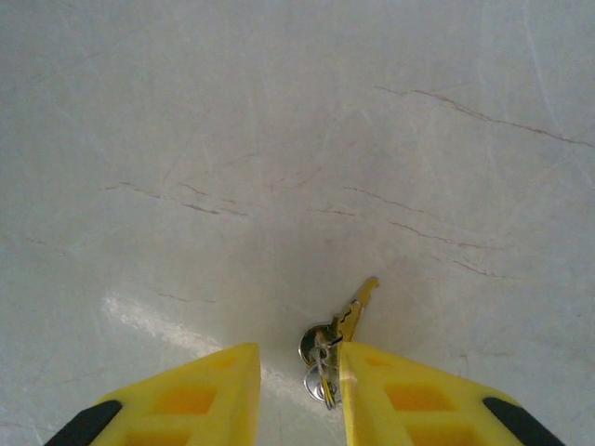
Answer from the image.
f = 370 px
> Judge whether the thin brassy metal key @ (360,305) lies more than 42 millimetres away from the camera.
Yes.
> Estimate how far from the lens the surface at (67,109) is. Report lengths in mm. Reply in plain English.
The depth of the surface at (67,109) is 97 millimetres.
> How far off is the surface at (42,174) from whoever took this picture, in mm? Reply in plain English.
The estimated depth of the surface at (42,174) from the camera is 101 millimetres.
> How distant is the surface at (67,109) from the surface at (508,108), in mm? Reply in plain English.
The segment joining the surface at (508,108) and the surface at (67,109) has a length of 112 millimetres.
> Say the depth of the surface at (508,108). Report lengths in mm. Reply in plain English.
The camera is separated from the surface at (508,108) by 86 millimetres.
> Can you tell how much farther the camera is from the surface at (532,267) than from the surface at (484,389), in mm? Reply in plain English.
Measured from the camera, the surface at (532,267) sits behind the surface at (484,389) by 26 millimetres.
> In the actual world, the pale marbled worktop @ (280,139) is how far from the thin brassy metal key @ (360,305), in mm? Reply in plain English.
The distance of the pale marbled worktop @ (280,139) from the thin brassy metal key @ (360,305) is about 49 millimetres.
